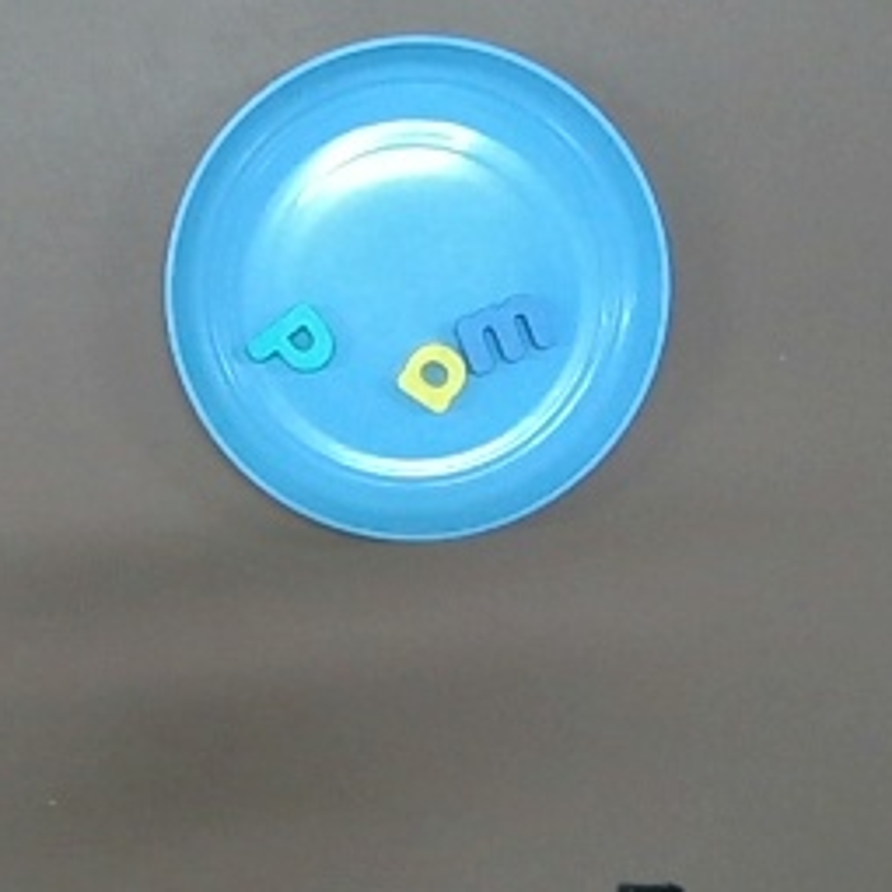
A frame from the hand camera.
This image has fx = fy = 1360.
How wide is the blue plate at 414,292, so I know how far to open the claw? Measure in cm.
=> 20cm, roughly.
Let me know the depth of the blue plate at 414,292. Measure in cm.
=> Approximately 55cm.
